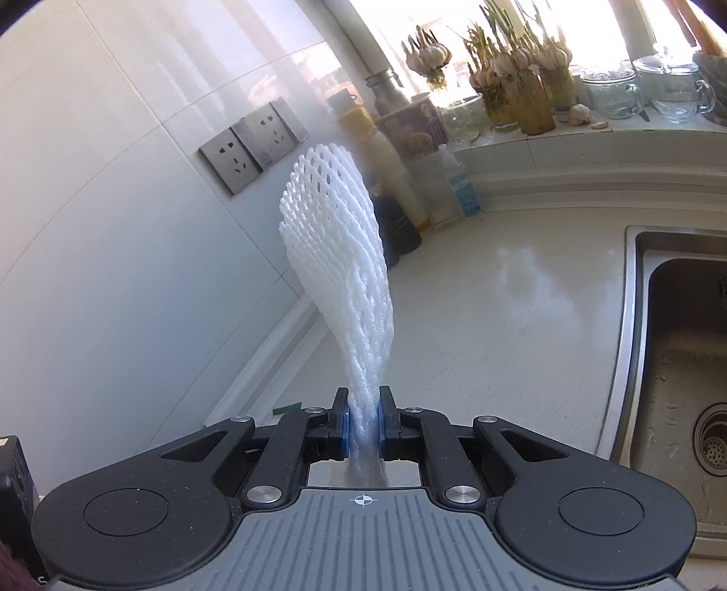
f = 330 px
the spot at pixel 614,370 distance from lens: 255 mm
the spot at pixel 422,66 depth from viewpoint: 442 mm
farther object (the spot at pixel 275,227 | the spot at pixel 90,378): The spot at pixel 275,227
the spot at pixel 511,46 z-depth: 335 mm
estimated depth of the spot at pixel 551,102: 386 mm
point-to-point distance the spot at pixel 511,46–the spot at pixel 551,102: 108 mm
